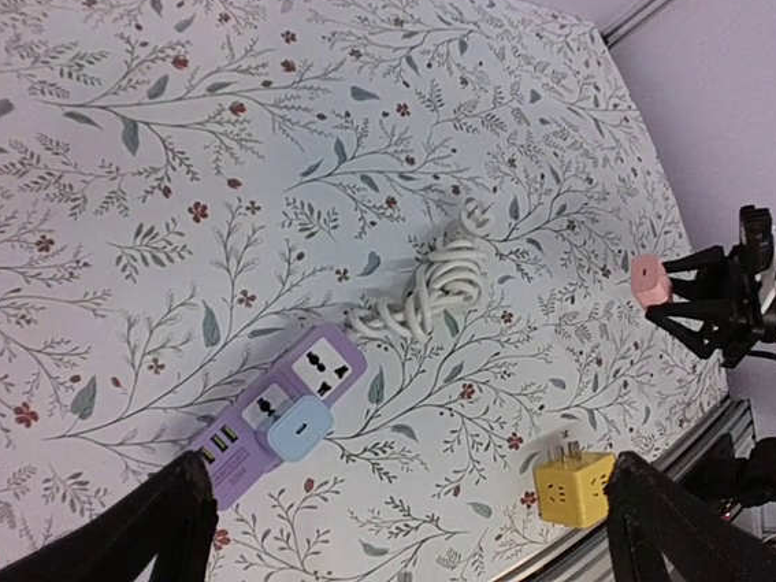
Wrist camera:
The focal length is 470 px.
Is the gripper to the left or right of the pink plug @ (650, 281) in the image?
left

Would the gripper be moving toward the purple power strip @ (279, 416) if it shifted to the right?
no

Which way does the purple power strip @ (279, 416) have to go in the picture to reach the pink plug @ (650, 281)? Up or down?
up

